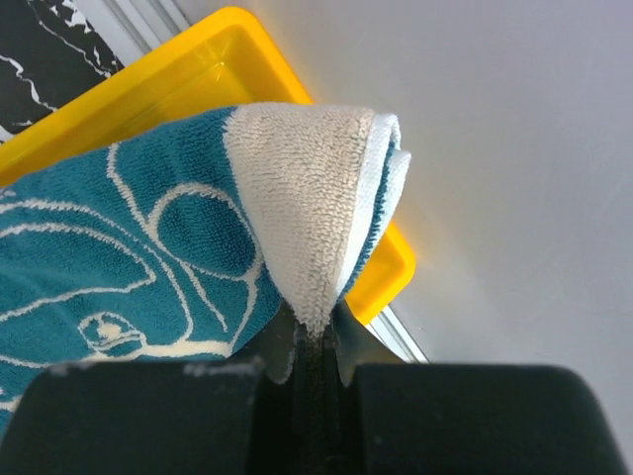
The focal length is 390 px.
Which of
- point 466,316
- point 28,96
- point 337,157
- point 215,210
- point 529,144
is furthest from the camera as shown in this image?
point 466,316

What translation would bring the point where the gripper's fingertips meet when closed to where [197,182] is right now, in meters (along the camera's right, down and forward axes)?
(-0.046, -0.043, 0.002)

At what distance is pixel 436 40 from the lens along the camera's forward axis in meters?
0.175

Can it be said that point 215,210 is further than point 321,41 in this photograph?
No

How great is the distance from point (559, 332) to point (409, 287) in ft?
0.480

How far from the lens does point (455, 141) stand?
209 mm

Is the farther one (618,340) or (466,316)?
(466,316)

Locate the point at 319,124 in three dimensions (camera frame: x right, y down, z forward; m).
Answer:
(0.000, -0.036, 0.120)

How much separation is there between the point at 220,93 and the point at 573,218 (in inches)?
10.36

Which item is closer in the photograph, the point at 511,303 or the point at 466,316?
the point at 511,303

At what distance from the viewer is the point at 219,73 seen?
30.9 centimetres

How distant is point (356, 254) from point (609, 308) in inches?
7.09

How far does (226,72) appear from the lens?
310mm

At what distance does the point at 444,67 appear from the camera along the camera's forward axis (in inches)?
7.16

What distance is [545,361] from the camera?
0.296 m

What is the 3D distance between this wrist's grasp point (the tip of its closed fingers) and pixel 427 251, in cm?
18.6

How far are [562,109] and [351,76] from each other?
121mm

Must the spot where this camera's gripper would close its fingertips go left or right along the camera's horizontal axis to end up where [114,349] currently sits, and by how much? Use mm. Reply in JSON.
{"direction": "left", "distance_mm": 115}

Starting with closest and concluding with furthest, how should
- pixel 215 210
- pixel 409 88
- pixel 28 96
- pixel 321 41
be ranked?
pixel 215 210
pixel 409 88
pixel 321 41
pixel 28 96

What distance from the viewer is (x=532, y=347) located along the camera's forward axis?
296mm

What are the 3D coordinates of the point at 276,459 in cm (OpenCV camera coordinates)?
(-0.6, 3.1, 5.5)

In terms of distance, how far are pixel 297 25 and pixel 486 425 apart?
0.257m

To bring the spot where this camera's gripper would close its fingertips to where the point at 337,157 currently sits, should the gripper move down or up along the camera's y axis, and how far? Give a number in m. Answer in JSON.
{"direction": "up", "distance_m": 0.044}

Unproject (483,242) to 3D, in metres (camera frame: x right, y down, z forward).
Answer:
(0.107, 0.001, 0.253)

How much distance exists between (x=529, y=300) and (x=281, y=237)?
21.3 cm

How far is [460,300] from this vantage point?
1.076 ft

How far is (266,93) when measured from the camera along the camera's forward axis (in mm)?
298
